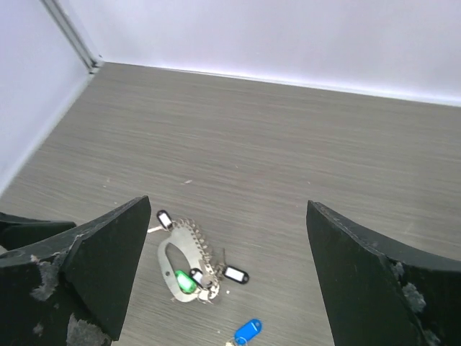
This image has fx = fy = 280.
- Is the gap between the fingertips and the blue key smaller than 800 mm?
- yes
